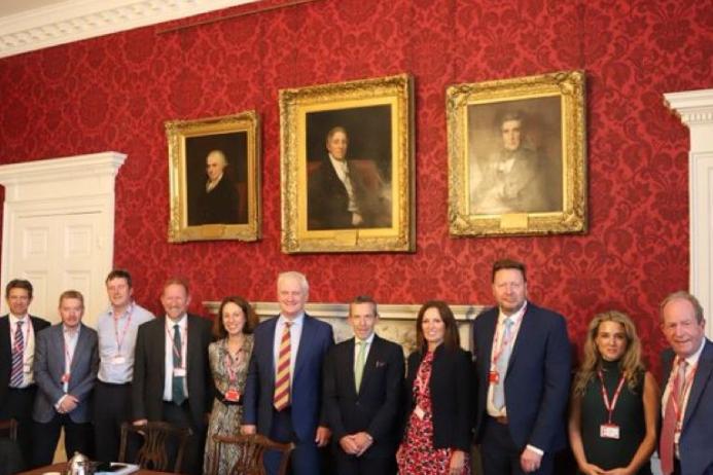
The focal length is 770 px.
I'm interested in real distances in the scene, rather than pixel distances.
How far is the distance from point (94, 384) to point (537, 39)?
3965 millimetres

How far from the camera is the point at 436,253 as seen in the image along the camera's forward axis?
5531mm

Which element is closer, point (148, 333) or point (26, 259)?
point (148, 333)

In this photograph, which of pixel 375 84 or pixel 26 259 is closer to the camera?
pixel 375 84

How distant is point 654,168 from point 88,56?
523cm

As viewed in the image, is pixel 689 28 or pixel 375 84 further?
pixel 375 84

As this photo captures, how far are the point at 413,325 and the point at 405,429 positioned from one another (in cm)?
115

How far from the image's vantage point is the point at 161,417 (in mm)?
5023

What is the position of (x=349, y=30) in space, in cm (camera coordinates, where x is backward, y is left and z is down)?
(-594, 6, -159)

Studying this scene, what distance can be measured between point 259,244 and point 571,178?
101 inches

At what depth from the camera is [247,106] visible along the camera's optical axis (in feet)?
21.1

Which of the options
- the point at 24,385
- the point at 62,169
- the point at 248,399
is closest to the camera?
the point at 248,399

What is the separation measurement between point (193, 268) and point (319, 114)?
5.80ft

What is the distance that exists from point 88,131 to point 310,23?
2.57 metres

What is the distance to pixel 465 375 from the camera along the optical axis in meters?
4.39

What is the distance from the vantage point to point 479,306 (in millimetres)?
5234

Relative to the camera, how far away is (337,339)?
19.0 feet

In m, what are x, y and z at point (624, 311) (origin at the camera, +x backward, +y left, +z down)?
(-4.88, -1.69, 0.46)

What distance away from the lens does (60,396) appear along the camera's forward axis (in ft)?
18.0

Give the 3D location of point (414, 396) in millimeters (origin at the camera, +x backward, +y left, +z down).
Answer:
(-4465, -333, 918)

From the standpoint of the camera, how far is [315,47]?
608 centimetres

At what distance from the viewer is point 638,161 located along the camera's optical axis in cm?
489

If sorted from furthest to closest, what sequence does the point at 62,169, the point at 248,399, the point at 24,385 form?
the point at 62,169
the point at 24,385
the point at 248,399
